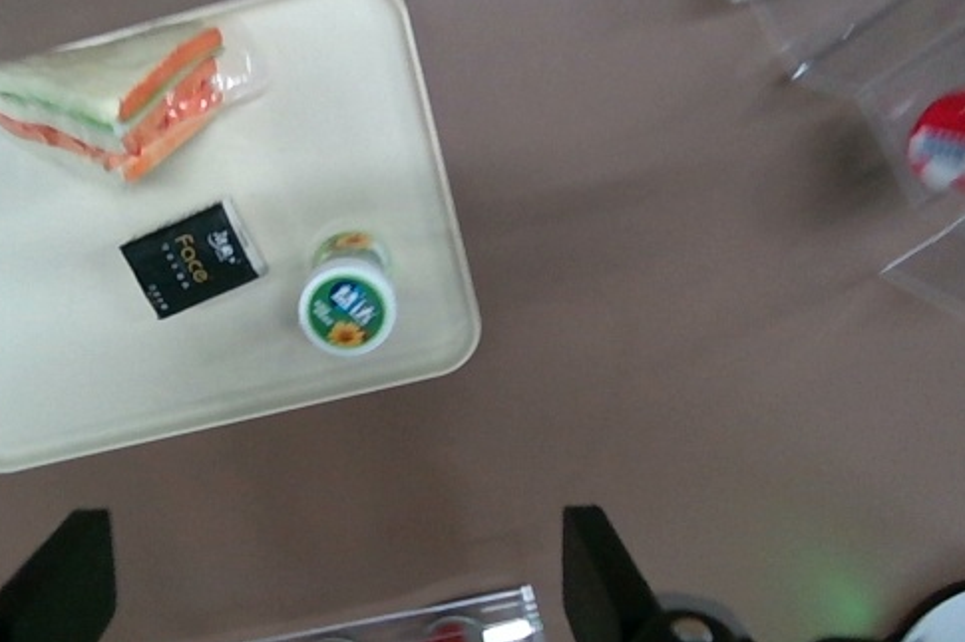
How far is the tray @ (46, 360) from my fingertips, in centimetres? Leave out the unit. 42.5
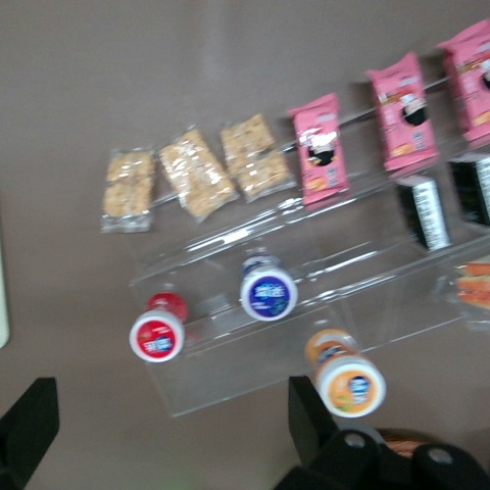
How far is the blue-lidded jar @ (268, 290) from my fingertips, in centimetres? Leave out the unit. 25.8
